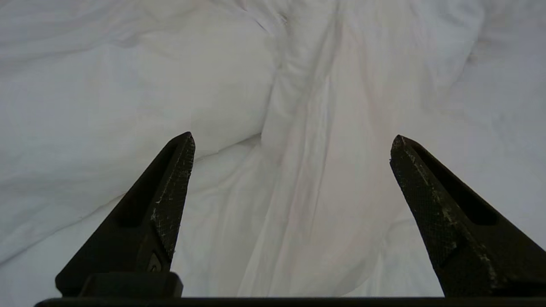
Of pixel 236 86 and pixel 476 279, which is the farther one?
pixel 236 86

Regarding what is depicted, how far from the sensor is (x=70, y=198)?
38.4cm

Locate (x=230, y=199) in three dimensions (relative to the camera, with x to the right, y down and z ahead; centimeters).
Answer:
(-6.9, 7.4, 44.8)

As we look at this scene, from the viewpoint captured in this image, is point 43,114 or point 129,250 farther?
point 43,114

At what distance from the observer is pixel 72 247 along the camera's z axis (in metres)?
0.391

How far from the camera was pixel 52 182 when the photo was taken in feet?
1.197

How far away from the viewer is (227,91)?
44.6 centimetres

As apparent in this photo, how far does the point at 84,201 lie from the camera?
0.395 m

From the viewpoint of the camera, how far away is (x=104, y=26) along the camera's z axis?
2.286 feet

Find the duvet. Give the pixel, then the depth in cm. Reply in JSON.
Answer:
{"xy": [315, 149], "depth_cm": 32.3}

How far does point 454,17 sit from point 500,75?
345mm

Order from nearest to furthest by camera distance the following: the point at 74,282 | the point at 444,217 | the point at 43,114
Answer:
the point at 74,282
the point at 444,217
the point at 43,114

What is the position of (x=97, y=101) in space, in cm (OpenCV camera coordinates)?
(-25.1, -7.6, 39.4)

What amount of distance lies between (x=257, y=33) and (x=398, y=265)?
17.01 inches

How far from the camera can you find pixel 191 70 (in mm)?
434

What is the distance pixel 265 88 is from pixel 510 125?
1.762 feet

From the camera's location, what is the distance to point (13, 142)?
0.346 metres

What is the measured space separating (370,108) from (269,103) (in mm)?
180
